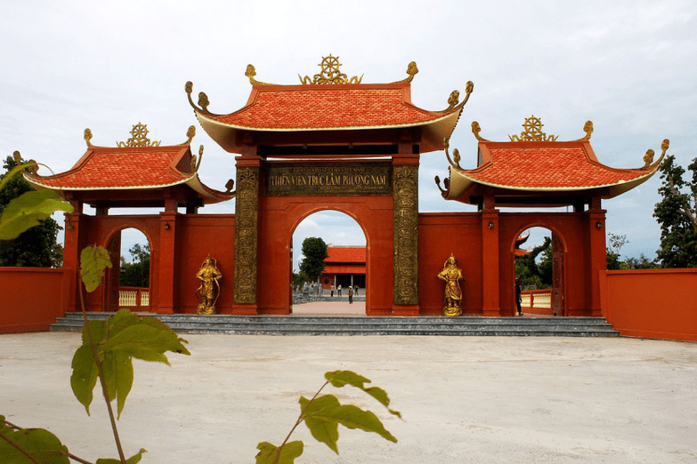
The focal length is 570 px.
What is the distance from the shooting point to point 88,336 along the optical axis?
0.65 meters

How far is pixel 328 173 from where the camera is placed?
1254 cm

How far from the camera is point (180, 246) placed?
13.1 meters

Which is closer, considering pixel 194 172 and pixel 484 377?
pixel 484 377

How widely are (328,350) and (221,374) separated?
8.12ft

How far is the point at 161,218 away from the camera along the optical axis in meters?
12.9

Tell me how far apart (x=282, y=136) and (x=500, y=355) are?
7.12 meters

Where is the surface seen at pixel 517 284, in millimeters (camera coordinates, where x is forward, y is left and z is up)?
(14946, -4467, -1374)

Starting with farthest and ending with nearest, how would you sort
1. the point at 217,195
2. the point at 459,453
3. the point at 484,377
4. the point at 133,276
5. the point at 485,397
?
the point at 133,276 > the point at 217,195 > the point at 484,377 > the point at 485,397 > the point at 459,453

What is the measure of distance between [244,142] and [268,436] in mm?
9790

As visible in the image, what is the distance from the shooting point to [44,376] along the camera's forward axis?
222 inches

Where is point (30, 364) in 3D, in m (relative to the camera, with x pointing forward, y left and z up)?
(6.45, 3.63, -1.52)

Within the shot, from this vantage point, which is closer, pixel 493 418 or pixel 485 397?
pixel 493 418

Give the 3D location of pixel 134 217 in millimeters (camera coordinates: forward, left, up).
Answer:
(13410, 5074, 350)

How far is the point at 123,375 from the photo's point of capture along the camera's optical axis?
0.69m

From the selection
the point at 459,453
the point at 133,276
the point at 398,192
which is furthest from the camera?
the point at 133,276

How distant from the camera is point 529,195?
1316cm

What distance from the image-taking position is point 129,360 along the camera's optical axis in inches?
27.7

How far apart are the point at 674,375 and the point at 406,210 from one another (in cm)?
682

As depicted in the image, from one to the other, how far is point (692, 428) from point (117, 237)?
523 inches

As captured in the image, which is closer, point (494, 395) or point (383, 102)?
point (494, 395)

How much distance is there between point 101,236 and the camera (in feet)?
44.4

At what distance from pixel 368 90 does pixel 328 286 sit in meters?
32.8
